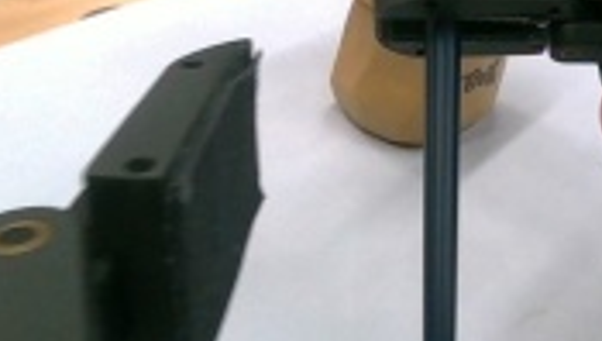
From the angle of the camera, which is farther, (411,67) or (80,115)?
(80,115)

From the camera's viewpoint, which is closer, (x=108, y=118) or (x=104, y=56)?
(x=108, y=118)

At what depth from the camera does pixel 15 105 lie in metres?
0.359

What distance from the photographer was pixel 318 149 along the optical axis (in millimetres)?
338

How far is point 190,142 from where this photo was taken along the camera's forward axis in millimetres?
82

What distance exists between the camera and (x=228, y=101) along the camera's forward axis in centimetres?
9.2

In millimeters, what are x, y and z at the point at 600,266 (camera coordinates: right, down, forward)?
(116, 37, 283)

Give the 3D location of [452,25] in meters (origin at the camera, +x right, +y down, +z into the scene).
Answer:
(0.032, -0.031, 0.154)

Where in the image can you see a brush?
[442,249]

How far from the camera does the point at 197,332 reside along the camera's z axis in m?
0.084

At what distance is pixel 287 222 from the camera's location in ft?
0.981

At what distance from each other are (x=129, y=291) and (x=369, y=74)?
25.8 centimetres

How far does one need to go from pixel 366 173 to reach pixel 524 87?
0.395ft

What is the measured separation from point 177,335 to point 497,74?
0.287 m

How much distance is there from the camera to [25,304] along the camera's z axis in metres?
0.065

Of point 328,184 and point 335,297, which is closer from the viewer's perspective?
point 335,297

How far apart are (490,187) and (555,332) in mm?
80

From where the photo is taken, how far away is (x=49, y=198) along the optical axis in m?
0.306
